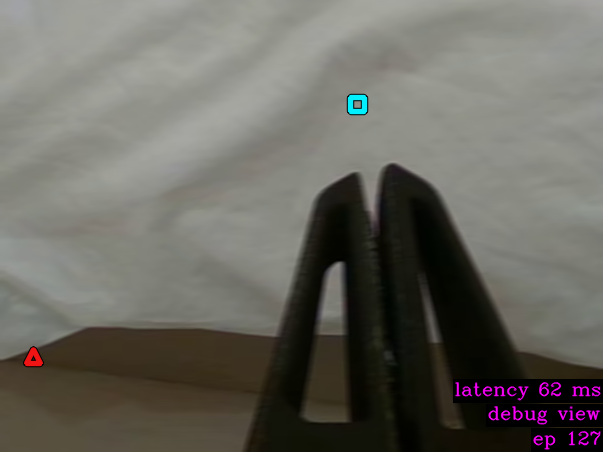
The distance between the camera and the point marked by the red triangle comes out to 88.3 cm.
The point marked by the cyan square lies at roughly 39.3 cm from the camera.
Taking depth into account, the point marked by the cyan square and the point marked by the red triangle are 63.4 cm apart.
